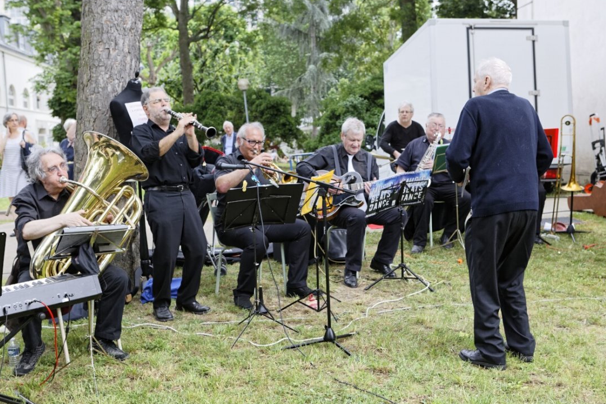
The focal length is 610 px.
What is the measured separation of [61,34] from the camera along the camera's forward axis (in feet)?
61.6

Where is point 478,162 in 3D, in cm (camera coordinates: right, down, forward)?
(113, -25, 392)

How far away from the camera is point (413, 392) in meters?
3.61

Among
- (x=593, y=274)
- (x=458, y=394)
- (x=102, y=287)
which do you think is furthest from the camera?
(x=593, y=274)

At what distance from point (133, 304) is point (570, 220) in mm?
6097

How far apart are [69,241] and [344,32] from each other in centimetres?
1649

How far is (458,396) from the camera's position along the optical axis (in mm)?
3528

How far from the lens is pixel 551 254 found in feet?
24.1

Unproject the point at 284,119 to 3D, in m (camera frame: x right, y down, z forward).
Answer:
(-0.67, -2.91, 21.53)

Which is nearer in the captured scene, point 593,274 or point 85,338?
point 85,338

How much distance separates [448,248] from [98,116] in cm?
470

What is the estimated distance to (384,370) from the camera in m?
3.98

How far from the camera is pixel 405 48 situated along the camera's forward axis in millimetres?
11065

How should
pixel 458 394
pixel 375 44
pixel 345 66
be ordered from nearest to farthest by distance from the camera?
1. pixel 458 394
2. pixel 375 44
3. pixel 345 66

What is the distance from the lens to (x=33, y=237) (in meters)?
3.85

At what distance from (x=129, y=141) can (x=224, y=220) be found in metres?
1.45

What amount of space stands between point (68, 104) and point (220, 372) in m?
19.7

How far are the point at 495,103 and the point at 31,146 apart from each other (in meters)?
7.48

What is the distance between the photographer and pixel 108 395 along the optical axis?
3619 millimetres

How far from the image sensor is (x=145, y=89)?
542 centimetres

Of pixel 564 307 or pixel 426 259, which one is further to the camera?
pixel 426 259

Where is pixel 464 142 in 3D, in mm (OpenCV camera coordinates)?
(1027, -377, 3851)

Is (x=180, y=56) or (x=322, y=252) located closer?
(x=322, y=252)
